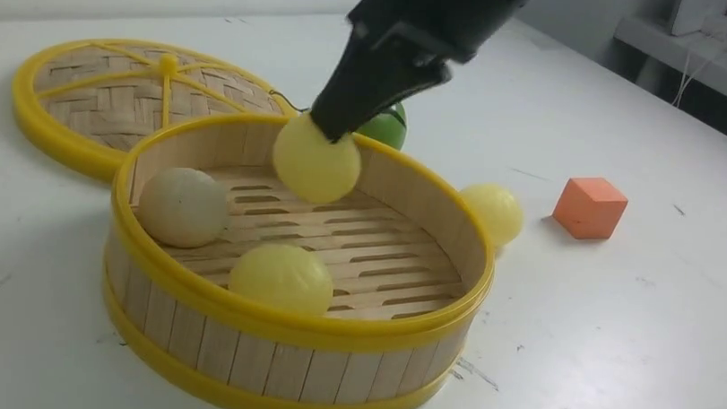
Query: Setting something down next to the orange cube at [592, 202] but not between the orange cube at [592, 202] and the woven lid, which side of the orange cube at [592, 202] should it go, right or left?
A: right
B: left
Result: A
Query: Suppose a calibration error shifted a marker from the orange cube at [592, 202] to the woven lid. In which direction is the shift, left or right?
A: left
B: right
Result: A
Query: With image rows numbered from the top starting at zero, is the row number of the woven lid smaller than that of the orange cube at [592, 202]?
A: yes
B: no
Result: A
